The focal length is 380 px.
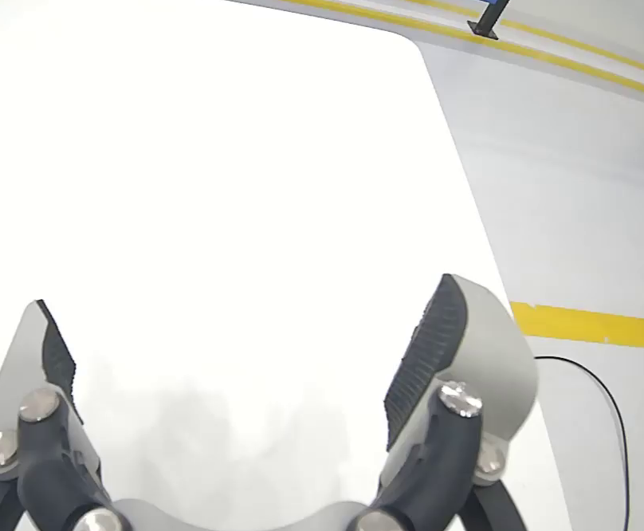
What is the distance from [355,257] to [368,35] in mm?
294

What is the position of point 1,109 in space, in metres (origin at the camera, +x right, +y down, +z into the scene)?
(-0.228, -0.111, 0.234)

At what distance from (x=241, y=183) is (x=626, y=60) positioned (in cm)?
303.3

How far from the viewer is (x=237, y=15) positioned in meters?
0.373

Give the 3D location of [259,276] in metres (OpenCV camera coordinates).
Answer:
(-0.038, 0.007, 0.225)

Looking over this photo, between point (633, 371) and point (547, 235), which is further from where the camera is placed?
point (547, 235)

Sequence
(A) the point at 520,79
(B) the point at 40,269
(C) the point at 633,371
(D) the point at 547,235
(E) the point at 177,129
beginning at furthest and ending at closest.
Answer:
(A) the point at 520,79 > (D) the point at 547,235 > (C) the point at 633,371 > (E) the point at 177,129 > (B) the point at 40,269

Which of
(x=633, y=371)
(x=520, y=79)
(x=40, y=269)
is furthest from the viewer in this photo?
(x=520, y=79)

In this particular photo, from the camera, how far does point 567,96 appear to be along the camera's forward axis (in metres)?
2.106

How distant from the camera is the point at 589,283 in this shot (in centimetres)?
130.1

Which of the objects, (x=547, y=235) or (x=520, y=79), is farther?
(x=520, y=79)

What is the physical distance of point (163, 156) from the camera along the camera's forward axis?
252mm

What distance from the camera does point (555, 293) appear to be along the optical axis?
1.229 meters

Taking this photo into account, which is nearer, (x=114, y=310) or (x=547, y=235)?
(x=114, y=310)

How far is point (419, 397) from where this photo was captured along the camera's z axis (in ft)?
0.298

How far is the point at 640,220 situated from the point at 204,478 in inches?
76.69

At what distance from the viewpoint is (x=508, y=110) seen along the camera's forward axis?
1854 millimetres

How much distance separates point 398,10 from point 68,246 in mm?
2300

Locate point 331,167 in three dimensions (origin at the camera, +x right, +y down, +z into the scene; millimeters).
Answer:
(5, -72, 291)

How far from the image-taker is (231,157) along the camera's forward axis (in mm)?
269

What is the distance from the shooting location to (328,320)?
224 millimetres

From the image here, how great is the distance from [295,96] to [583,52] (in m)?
2.691

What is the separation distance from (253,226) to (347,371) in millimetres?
103
